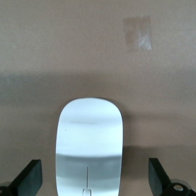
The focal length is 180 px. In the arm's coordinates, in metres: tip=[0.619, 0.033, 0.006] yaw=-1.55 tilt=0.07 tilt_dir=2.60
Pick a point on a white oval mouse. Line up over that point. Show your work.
White oval mouse: at (89, 153)
Going straight down, the gripper lands at: (95, 162)
Gap right in the image ≈ -0.005 m
Gap up in the image ≈ 0.010 m
Image right, in the arm's axes = (cos(yaw), sin(yaw)) = (cos(-1.55), sin(-1.55)) = (0.021, -1.000)
Image up, in the arm's axes = (-sin(yaw), cos(yaw)) = (1.000, 0.021)
Move = gap right × image right + gap up × image up = -0.005 × (0.021, -1.000) + 0.010 × (1.000, 0.021) = (0.010, 0.005) m
Goal = tip + move = (0.619, 0.033) + (0.010, 0.005) = (0.629, 0.038) m
Distance to move = √(0.010² + 0.005²) = 0.011 m
Lined up before moving (within 0.02 m)? 0.011 < 0.02, so yes
